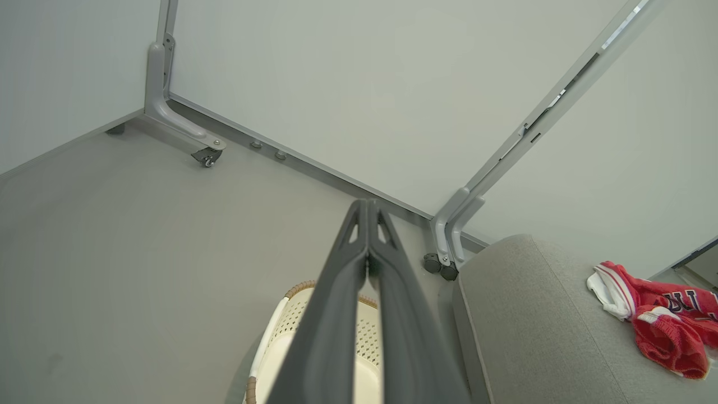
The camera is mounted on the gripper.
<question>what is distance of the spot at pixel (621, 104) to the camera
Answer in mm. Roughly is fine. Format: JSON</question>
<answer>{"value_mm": 720}</answer>
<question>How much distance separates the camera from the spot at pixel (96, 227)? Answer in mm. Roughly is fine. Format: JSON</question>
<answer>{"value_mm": 508}</answer>
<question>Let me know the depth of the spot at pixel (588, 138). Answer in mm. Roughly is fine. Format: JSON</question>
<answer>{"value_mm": 782}</answer>
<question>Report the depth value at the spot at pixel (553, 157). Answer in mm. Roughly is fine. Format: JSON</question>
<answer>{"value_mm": 825}</answer>
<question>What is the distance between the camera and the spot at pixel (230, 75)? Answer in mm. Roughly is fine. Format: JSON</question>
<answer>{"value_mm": 738}</answer>
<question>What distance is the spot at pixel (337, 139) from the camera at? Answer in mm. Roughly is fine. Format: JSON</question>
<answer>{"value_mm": 832}</answer>
